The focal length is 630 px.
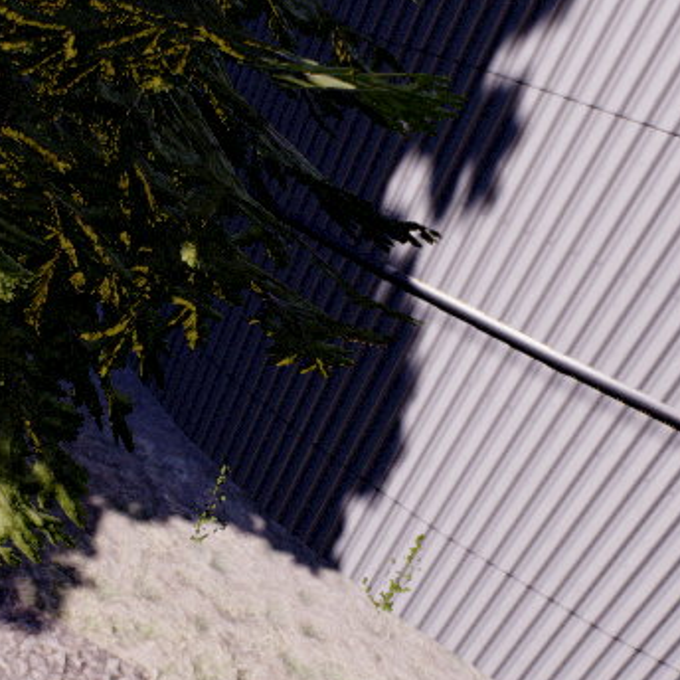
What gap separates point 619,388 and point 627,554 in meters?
1.36

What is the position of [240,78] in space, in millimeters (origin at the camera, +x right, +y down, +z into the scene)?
(-1136, -2854, 6908)

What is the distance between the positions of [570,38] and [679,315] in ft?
7.09

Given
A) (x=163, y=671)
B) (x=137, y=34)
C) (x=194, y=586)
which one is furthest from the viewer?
(x=194, y=586)

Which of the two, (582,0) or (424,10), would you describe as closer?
(582,0)

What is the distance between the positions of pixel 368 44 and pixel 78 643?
542 cm

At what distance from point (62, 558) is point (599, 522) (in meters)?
4.29

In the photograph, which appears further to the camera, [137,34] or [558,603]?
[558,603]

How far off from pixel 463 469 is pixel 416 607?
1.45 m

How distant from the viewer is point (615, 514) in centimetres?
532

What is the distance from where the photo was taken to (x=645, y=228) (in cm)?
493

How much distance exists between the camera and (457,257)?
5477 millimetres

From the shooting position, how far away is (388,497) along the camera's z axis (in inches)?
234

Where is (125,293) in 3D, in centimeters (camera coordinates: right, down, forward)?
(-173, -37, 486)

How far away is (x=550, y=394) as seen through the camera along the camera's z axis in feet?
17.4

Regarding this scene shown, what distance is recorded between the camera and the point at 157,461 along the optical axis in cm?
646

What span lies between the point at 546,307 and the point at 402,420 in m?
1.54

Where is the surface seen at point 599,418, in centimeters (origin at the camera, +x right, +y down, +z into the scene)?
(195, 62, 523)

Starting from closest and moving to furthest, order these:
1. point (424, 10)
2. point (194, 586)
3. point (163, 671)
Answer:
point (163, 671) < point (194, 586) < point (424, 10)

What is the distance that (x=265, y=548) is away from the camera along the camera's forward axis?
6.00 metres

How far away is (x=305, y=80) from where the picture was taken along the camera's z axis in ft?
13.8

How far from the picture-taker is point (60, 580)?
451cm
